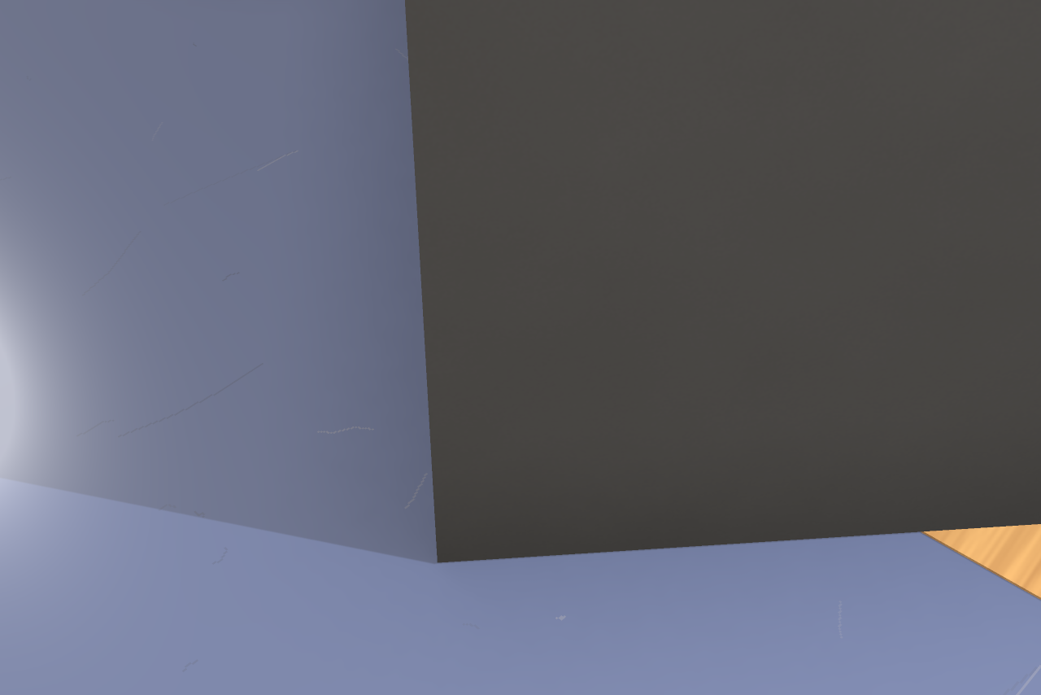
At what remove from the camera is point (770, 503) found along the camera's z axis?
279 millimetres

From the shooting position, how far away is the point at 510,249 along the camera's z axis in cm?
22.4

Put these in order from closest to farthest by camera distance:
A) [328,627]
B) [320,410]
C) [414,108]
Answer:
[414,108], [328,627], [320,410]

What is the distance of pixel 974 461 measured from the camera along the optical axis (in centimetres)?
27.4

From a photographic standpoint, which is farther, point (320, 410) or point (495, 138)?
point (320, 410)

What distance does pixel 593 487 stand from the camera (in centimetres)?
27.0

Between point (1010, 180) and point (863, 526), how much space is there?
0.300 feet

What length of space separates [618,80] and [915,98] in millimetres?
46

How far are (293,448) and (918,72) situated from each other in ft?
0.530

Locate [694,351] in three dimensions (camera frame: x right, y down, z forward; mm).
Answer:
(31, 1, 245)

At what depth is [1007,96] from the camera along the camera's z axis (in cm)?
21.1

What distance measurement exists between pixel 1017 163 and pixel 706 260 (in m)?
0.052

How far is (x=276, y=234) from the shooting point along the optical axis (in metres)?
0.356

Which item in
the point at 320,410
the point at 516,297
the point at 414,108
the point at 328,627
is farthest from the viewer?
the point at 320,410

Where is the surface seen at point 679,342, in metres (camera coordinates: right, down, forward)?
(0.028, -0.001, 0.243)

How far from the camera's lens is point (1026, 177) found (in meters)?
0.223

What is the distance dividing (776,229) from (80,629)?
0.156 meters

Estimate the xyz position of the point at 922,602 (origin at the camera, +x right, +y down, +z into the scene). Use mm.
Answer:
(81, 52, 278)

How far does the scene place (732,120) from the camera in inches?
8.25

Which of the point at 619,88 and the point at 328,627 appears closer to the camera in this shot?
the point at 619,88

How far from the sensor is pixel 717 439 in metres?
0.263

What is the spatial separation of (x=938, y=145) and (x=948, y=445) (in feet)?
0.251

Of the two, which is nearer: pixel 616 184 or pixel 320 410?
pixel 616 184
